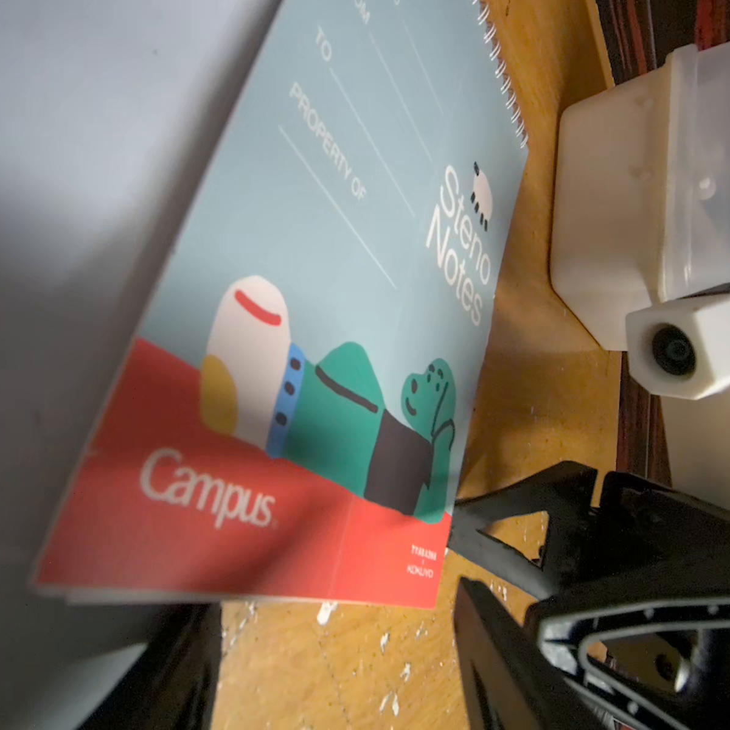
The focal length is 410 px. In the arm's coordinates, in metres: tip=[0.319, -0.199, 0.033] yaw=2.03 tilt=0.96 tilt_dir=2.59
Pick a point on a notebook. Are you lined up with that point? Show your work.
Notebook: pixel (266, 475)
Where the gripper would land if lowered vertically: (286, 578)
Gap right in the image ~ -0.007 m
Gap up in the image ~ 0.026 m
Image right, in the arm's axes = (cos(yaw), sin(yaw)) = (cos(2.03), sin(2.03)) = (-0.443, 0.896)
Image up, in the arm's axes = (-sin(yaw), cos(yaw)) = (-0.896, -0.443)
Move = gap right * image right + gap up * image up = -0.007 * (-0.443, 0.896) + 0.026 * (-0.896, -0.443) = (-0.020, -0.018) m
New position = tip + move = (0.319, -0.199) + (-0.020, -0.018) = (0.299, -0.217) m
Length of the move = sqrt((-0.020)**2 + (-0.018)**2) = 0.027 m
Lined up (within 0.02 m)? 0.027 >= 0.02, so no
